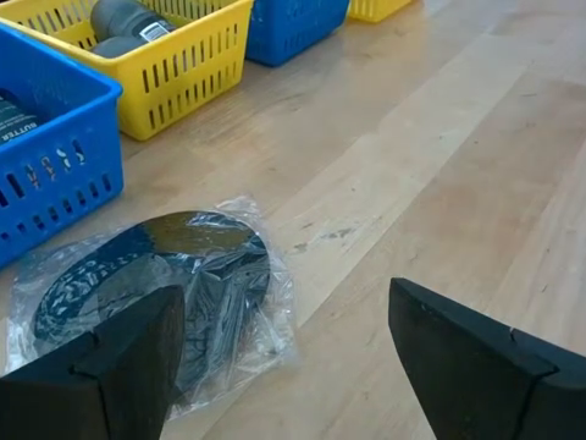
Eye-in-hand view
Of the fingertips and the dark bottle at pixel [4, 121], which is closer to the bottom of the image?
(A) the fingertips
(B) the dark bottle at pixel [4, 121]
A
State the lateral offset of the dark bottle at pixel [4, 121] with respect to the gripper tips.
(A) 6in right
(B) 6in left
B
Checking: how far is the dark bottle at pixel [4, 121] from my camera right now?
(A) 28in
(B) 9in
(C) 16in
B
